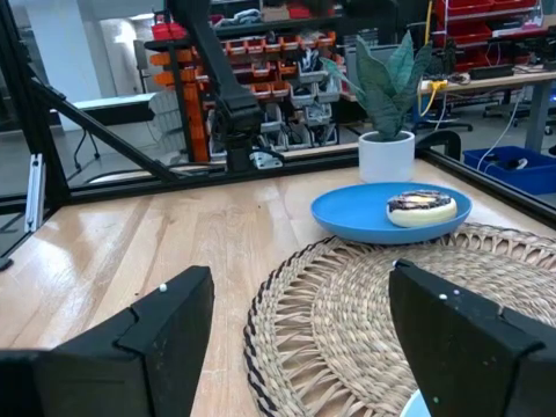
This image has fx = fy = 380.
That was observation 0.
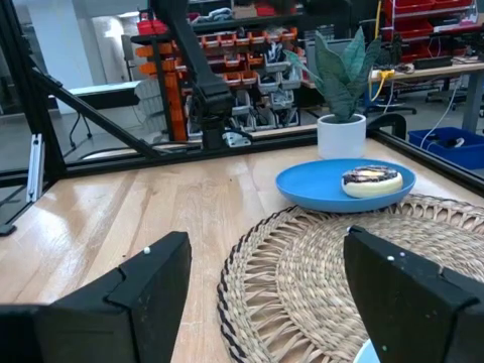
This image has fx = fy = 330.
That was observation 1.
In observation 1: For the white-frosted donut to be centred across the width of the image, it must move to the left.
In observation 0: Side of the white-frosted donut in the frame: right.
